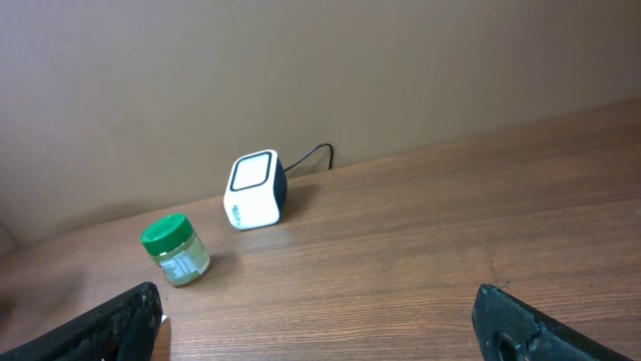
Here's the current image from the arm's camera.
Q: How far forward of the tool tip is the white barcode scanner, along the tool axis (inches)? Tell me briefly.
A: Something like 15.7 inches.
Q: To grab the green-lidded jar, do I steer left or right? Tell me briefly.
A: Left!
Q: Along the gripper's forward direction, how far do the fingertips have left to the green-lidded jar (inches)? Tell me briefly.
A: 11.1 inches or so.
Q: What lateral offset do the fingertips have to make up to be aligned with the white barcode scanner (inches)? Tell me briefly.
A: For the white barcode scanner: 3.9 inches to the left.
